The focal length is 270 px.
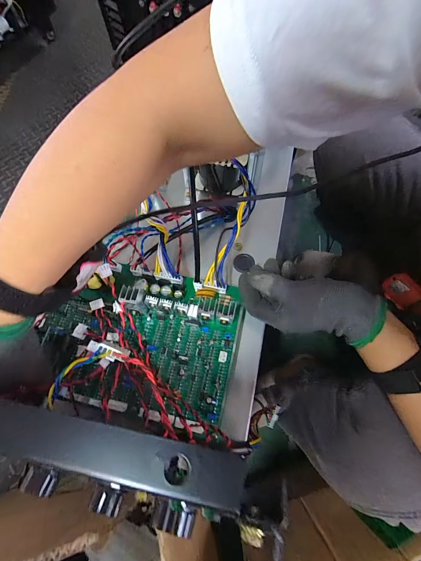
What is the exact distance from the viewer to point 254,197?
24.9cm

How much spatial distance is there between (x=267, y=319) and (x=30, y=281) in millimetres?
229

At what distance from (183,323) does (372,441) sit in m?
0.235

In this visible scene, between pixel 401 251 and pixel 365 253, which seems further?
pixel 365 253

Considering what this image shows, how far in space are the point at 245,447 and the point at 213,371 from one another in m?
0.086

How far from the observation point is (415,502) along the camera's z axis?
24.4 centimetres

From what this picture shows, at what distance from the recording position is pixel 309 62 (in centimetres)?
12.5

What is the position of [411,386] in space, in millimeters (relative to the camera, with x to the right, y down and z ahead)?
(184, 97, 248)

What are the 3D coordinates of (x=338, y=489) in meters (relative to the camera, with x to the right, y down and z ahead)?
(0.140, 0.230, 0.297)

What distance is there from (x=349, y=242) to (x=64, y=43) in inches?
61.70

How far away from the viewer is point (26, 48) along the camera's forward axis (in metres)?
1.173

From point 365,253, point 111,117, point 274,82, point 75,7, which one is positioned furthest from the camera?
point 75,7

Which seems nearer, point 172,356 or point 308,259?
point 172,356

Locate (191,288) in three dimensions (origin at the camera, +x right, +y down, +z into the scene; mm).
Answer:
(-25, 11, 354)

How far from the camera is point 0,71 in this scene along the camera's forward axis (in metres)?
1.124

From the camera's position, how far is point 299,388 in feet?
1.501

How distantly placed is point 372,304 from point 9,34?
1.663 m

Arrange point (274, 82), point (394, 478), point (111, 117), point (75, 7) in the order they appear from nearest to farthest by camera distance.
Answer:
point (274, 82)
point (111, 117)
point (394, 478)
point (75, 7)

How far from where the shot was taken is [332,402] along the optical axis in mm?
365

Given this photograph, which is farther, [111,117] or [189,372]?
[189,372]

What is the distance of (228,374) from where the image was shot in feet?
1.017

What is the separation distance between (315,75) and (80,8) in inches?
65.27

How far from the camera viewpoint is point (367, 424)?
0.291 metres
